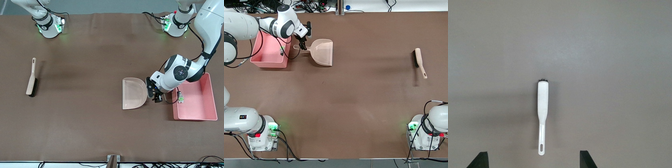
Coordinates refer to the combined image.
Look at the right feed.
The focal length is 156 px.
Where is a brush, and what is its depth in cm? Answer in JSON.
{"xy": [542, 108], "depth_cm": 58.3}
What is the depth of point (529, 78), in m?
0.608
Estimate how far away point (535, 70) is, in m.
0.603
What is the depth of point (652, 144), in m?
0.669
